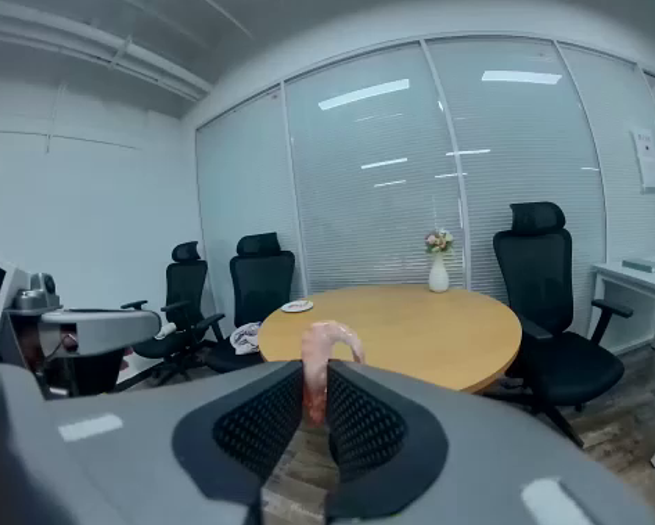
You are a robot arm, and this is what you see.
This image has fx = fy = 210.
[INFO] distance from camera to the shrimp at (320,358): 0.1 m
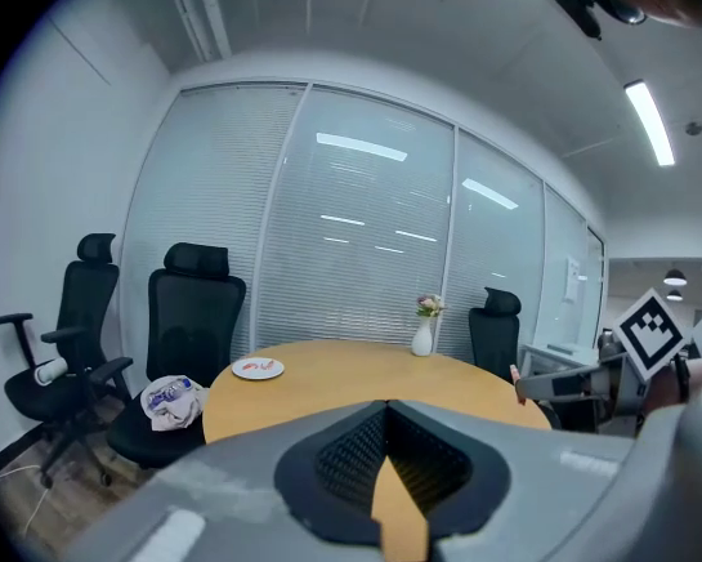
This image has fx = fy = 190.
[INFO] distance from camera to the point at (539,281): 1.2 m
